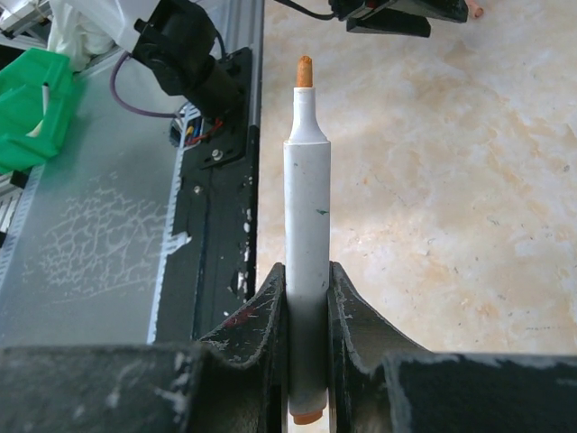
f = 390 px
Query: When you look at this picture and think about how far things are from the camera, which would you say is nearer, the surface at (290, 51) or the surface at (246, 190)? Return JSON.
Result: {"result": "surface at (246, 190)"}
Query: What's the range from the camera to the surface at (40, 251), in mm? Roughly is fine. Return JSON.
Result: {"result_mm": 625}
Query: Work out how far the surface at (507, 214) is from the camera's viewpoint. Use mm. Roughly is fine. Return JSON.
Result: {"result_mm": 295}
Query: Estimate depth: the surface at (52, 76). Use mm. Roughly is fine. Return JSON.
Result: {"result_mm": 803}
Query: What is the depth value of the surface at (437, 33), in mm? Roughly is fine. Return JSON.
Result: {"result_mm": 409}
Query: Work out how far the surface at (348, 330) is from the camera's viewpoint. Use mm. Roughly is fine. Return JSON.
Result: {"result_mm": 84}
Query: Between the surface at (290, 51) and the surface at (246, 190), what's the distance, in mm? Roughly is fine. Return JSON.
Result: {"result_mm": 214}
